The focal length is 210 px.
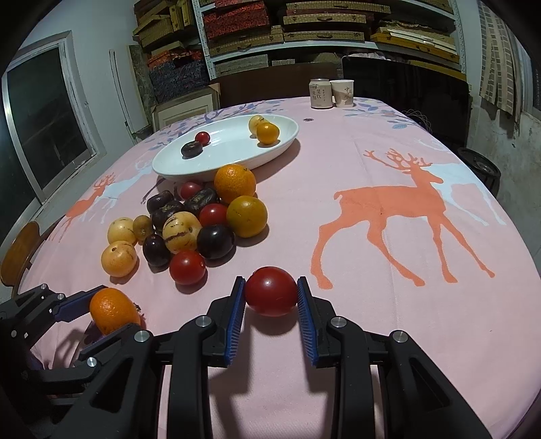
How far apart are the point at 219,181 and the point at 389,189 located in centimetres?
19.1

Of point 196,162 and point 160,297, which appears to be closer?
point 160,297

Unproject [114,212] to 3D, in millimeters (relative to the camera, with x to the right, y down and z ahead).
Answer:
(-270, -30, 280)

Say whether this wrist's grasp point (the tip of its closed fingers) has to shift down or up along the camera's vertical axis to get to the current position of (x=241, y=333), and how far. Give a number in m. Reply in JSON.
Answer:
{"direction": "down", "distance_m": 0.033}

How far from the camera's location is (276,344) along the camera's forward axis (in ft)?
0.391

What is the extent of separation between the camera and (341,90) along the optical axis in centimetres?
46.7

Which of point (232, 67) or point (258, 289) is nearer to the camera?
point (258, 289)

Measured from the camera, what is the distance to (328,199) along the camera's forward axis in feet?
0.707

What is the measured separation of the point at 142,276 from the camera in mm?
175

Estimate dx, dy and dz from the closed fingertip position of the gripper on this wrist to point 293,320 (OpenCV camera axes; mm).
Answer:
(13, 24, 1)

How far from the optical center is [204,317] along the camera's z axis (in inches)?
3.18

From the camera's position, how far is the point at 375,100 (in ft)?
1.779

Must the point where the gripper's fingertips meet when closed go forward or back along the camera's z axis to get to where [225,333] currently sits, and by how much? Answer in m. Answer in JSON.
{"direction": "back", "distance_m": 0.055}

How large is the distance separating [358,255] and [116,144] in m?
1.735

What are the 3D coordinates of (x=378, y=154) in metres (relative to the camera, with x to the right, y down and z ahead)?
(0.161, -0.116, 0.272)

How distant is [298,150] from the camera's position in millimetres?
313

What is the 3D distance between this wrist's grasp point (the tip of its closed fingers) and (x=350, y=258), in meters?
0.069

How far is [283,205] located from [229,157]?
0.527 feet

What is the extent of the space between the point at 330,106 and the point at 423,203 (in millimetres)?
464

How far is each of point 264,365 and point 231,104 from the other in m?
1.570

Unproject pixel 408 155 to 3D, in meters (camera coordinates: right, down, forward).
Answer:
(0.214, -0.118, 0.260)

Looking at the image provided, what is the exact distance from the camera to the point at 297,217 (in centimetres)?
20.3

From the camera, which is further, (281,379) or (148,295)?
(148,295)

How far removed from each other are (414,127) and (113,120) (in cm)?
177.9

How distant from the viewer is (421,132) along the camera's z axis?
0.311m

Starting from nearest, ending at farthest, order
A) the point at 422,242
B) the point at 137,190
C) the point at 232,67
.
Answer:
the point at 422,242 → the point at 137,190 → the point at 232,67

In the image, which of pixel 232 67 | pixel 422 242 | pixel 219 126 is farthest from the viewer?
pixel 232 67
